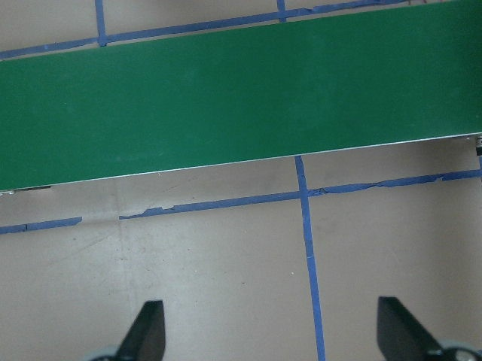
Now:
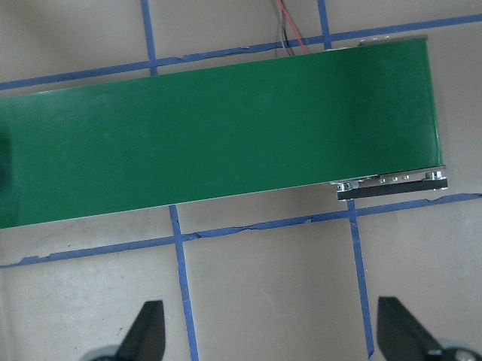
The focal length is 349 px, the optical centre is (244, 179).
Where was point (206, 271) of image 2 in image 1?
[332, 227]
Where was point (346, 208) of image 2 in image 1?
[478, 167]
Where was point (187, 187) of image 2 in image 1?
[336, 134]
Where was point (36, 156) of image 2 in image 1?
[182, 100]
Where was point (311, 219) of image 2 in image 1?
[442, 178]
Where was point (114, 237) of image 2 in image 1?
[238, 190]
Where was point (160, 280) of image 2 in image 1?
[284, 235]
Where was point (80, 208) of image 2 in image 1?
[226, 153]
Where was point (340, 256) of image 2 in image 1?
[471, 216]
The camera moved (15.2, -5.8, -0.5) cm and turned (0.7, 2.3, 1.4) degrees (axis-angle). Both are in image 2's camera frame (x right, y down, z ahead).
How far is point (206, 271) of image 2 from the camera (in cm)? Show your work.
Match in image 1: (332, 227)
Lens distortion: small
With the camera's turn undone = (332, 227) rotated by (-0.7, -2.3, -1.4) degrees = (319, 229)
Parallax in x = 319 - 206 = 113 px
Pixels from centre = 319 - 244 = 75 px
Depth = (focal length × move right - pixels from centre × move ahead) / parallax = (349 × 15.2 - 75 × (-0.5)) / 113 = (5304.8 - (-37.5)) / 113 = 5342.3 / 113 = 47.3 cm
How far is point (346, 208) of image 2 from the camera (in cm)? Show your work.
Match in image 1: (478, 167)
Lens distortion: small
With the camera's turn undone = (478, 167) rotated by (-0.7, -2.3, -1.4) degrees = (458, 166)
Parallax in x = 458 - 346 = 112 px
Pixels from centre = 458 - 244 = 214 px
Depth = (focal length × move right - pixels from centre × move ahead) / parallax = (349 × 15.2 - 214 × (-0.5)) / 112 = (5304.8 - (-107)) / 112 = 5411.8 / 112 = 48.3 cm
